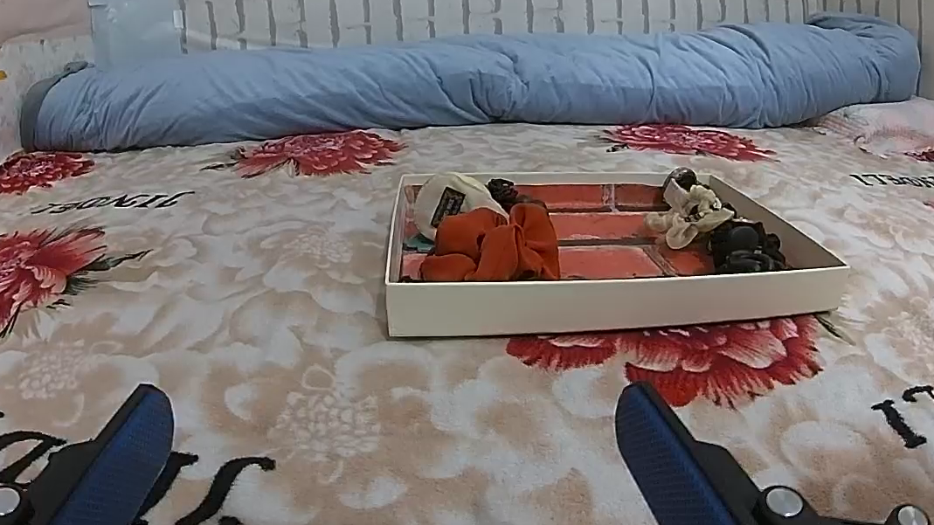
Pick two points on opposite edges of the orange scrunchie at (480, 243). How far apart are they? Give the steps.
Real size ~ 8.3 cm
Opposite edges: (435, 244), (556, 240)
Size in the image = sqrt((556 - 435)**2 + (244 - 240)**2) = 121 px
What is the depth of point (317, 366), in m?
0.294
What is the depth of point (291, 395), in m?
0.270
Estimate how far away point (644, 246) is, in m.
0.414
